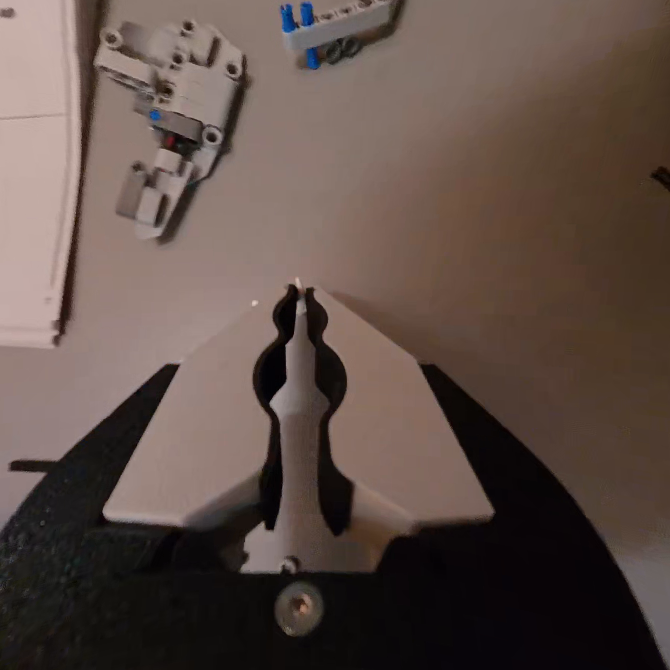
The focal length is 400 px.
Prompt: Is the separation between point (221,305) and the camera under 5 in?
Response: No

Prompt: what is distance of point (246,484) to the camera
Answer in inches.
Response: 2.7

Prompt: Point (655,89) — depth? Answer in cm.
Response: 17.0

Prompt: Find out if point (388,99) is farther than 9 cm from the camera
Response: Yes

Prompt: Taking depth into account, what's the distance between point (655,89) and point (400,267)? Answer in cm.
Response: 12.2

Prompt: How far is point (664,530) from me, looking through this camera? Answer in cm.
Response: 15.2

